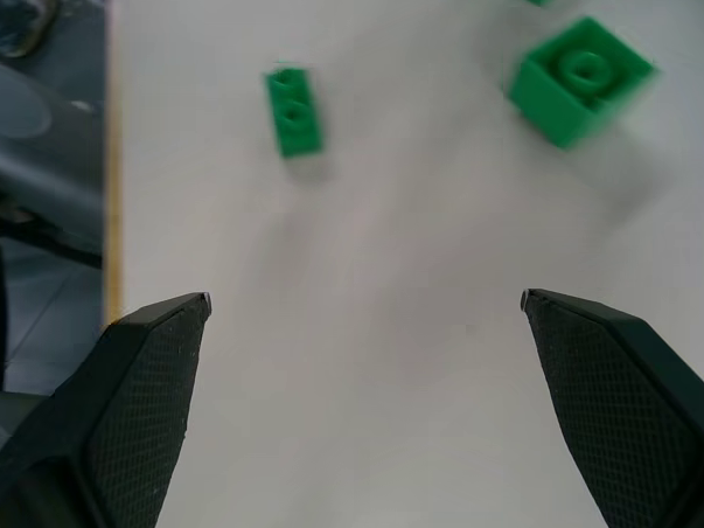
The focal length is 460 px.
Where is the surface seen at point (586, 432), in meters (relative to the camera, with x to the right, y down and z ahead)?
(0.040, 0.029, 0.078)

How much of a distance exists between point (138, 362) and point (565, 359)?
7.5cm

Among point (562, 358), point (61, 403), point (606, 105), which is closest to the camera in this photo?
point (61, 403)

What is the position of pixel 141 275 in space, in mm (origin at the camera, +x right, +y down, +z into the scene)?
(-79, 4, 172)

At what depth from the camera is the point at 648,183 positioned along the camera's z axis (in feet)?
0.525

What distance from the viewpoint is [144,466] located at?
0.068 meters

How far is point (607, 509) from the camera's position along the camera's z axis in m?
0.073

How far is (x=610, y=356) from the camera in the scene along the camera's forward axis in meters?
0.072

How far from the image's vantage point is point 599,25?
5.77 inches

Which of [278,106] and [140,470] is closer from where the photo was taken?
[140,470]

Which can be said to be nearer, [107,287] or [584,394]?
[584,394]

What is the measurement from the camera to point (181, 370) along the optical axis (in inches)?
3.37

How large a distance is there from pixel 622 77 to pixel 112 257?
0.189 metres

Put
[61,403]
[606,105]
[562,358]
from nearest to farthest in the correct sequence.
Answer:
[61,403] < [562,358] < [606,105]

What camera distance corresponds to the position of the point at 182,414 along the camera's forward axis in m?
0.085

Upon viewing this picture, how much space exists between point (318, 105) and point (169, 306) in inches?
4.90

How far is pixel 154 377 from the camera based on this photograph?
0.072m

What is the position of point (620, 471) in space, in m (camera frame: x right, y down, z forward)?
(0.041, 0.032, 0.069)

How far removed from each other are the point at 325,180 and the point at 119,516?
0.446 feet

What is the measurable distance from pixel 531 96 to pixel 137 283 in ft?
0.509

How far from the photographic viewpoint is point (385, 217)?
0.552 feet
